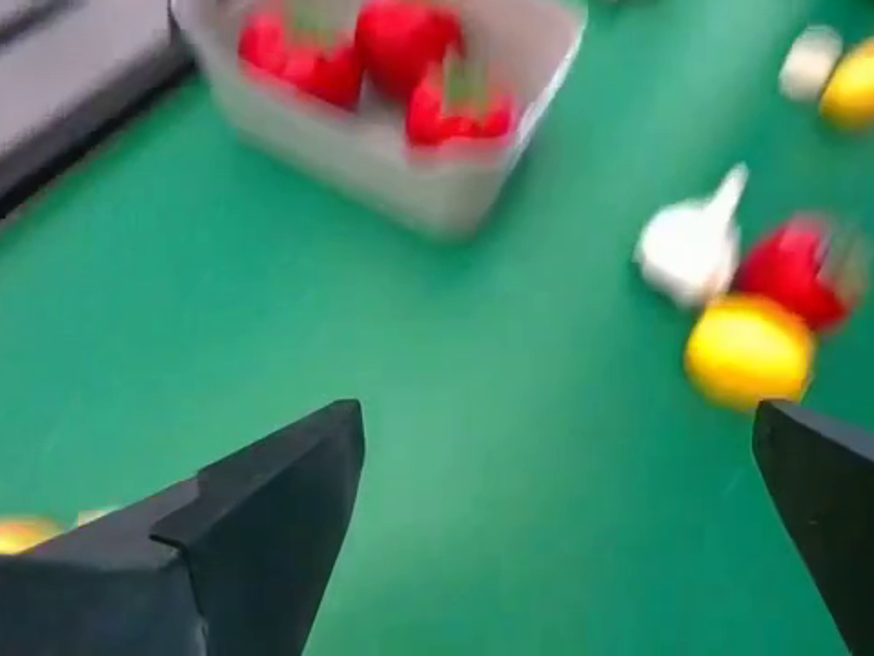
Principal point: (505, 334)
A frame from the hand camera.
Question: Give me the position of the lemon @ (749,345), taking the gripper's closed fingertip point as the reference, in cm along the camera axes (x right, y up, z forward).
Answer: (12.3, 1.3, 21.1)

